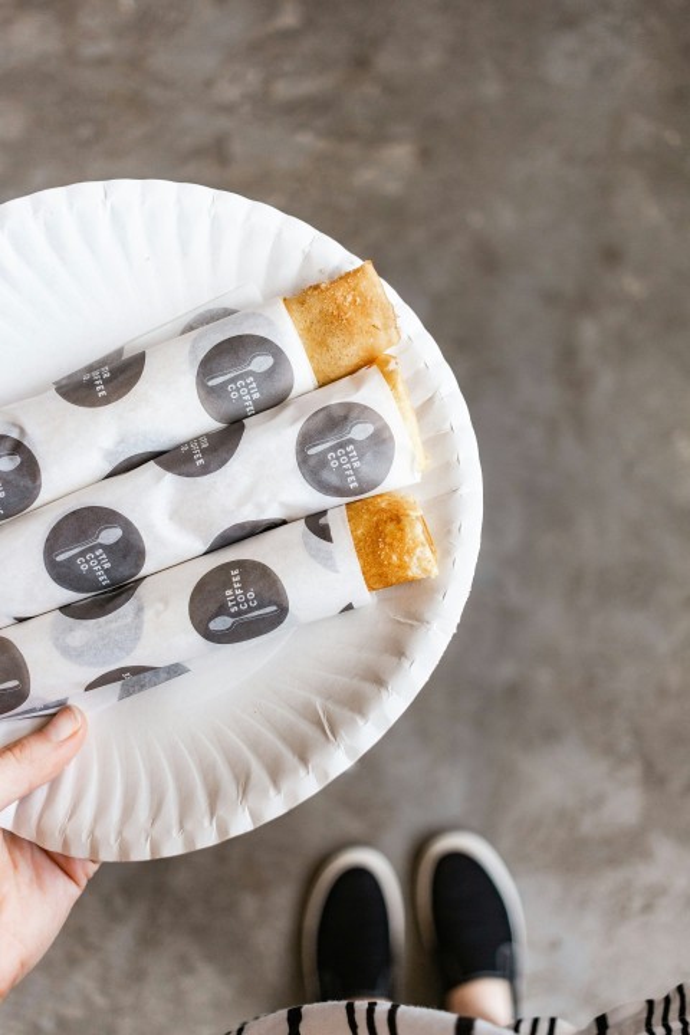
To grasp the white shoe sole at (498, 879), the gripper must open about 0.10m.
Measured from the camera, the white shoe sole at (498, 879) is 1.15m away.
